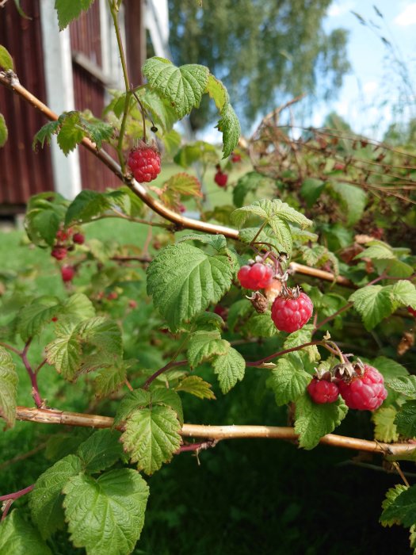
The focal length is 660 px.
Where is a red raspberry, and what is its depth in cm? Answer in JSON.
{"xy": [364, 390], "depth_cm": 28.3}
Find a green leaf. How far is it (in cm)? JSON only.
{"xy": [187, 281], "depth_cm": 27.5}
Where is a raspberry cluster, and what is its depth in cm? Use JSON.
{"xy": [144, 162], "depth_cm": 33.1}
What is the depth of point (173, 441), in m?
0.285
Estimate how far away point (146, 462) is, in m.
0.278
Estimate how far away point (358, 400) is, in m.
0.284
